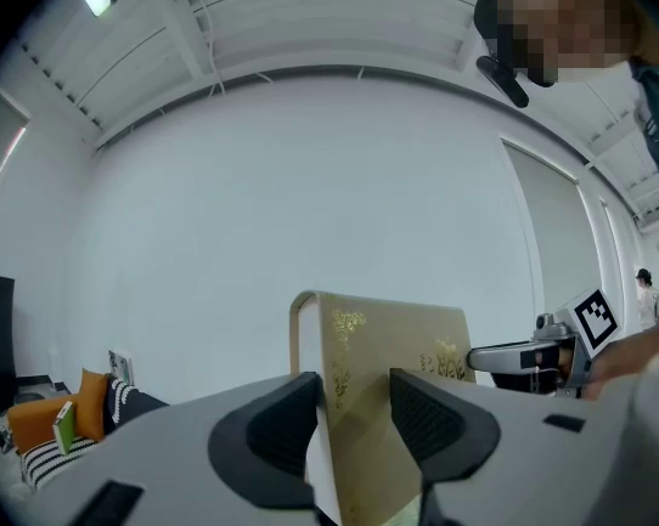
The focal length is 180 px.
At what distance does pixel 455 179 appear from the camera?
75.3 cm

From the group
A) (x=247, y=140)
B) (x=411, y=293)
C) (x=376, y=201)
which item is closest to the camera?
(x=411, y=293)

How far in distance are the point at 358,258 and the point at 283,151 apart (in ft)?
2.208

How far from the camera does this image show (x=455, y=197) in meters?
0.724

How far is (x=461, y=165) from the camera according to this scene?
777mm

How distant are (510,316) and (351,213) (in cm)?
84.4

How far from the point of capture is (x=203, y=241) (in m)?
0.752

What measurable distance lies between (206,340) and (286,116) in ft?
4.064

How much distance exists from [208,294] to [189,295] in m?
0.107

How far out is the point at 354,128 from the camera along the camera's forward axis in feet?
2.889

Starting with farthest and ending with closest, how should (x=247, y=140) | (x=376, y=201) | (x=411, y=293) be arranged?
(x=247, y=140) > (x=376, y=201) > (x=411, y=293)

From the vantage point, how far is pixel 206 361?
602 mm

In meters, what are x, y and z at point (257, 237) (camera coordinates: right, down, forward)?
(-0.294, -0.105, 0.732)

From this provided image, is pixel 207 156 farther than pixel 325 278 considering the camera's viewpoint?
Yes

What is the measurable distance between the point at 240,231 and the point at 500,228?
1197mm

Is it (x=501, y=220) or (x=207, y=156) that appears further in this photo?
(x=207, y=156)

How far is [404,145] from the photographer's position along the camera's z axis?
2.717 feet

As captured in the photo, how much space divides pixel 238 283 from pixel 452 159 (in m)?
1.189

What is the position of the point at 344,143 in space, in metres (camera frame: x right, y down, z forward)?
(0.064, -0.604, 0.847)

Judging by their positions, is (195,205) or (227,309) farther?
(195,205)

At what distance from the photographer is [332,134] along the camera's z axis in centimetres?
87.5

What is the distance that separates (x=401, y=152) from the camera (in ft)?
2.667

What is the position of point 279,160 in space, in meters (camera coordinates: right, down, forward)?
(-0.253, -0.499, 0.843)
